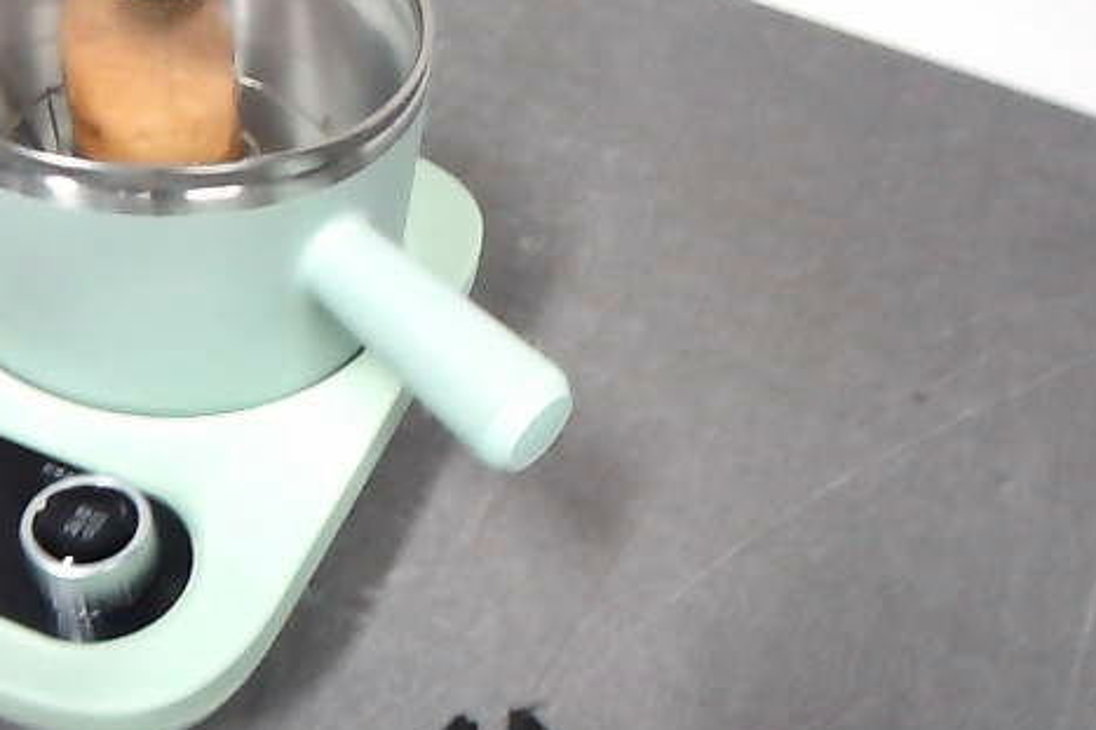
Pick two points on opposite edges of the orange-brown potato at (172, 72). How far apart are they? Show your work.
Real size ≈ 4.7 cm
Edge pixels: (64, 72), (233, 72)
Size in pixels = 233 − 64 = 169 px
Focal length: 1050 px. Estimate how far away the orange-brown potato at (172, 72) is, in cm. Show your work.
Distance = focal length × real size / size in pixels = 1050 × 4.7 / 169 = 29.2 cm
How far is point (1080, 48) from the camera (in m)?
0.62
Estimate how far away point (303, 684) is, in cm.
34.5
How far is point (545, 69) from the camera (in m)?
0.57
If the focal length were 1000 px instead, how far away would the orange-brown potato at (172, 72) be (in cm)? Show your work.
Distance = focal length × real size / size in pixels = 1000 × 4.7 / 169 = 27.8 cm
